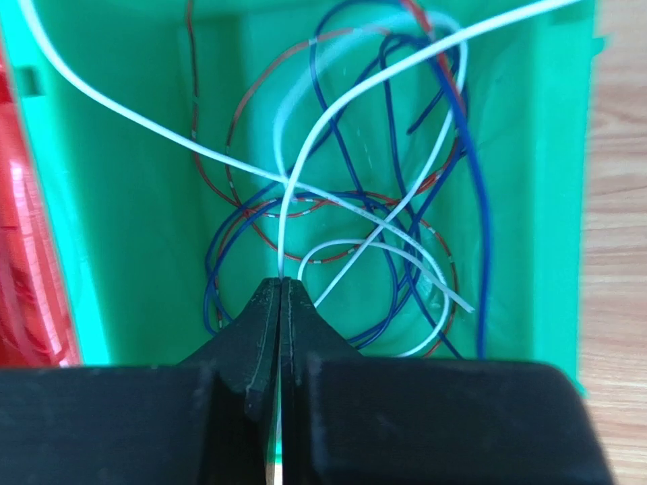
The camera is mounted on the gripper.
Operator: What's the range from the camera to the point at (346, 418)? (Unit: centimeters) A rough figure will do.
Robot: Roughly 3cm.
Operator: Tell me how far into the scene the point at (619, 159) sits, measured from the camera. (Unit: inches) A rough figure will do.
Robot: Roughly 6in.
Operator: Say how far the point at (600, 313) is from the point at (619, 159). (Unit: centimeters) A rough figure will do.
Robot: Roughly 6cm.
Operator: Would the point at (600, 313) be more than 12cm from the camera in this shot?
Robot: Yes.
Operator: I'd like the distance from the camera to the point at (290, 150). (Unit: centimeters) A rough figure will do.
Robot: Roughly 17cm.
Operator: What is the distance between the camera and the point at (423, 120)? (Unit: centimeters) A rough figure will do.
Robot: Roughly 16cm.
